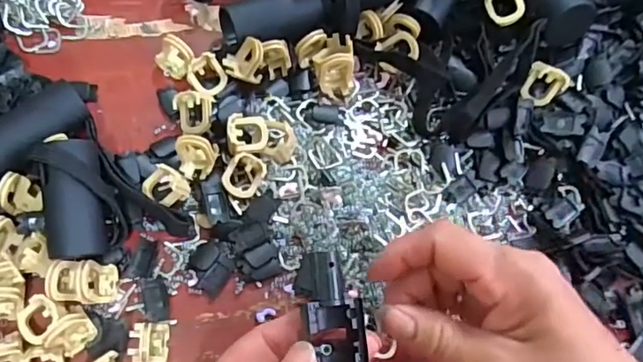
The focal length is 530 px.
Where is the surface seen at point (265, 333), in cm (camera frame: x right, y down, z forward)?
(-2.5, 6.8, 23.1)

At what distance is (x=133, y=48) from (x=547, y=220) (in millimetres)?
279

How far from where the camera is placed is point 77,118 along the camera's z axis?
28.9 centimetres

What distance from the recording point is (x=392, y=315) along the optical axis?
0.24 meters

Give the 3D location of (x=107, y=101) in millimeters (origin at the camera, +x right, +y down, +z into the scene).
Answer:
(-134, -50, 320)

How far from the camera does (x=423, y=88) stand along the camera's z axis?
346 millimetres

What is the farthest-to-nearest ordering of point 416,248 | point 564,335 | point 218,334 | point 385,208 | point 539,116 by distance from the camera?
point 539,116
point 385,208
point 218,334
point 416,248
point 564,335

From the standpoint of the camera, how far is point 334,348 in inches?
8.75

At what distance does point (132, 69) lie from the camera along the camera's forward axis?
1.080 ft

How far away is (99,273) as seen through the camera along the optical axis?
27.2 centimetres

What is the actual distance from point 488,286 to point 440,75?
0.544 feet

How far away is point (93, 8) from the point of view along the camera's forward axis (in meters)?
0.34

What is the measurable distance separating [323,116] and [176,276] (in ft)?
0.44

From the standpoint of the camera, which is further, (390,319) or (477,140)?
(477,140)

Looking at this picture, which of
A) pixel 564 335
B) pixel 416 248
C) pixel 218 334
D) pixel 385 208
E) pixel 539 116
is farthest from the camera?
pixel 539 116

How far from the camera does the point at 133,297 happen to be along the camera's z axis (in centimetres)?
27.8

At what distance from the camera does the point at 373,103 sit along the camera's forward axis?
349 millimetres

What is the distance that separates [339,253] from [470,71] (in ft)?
0.47

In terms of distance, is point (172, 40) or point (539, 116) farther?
point (539, 116)

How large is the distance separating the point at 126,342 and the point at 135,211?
0.242 ft

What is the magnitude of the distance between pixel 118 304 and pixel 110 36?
0.17m

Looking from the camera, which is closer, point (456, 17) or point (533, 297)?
point (533, 297)

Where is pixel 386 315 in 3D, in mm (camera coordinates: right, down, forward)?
(28, 60, 237)
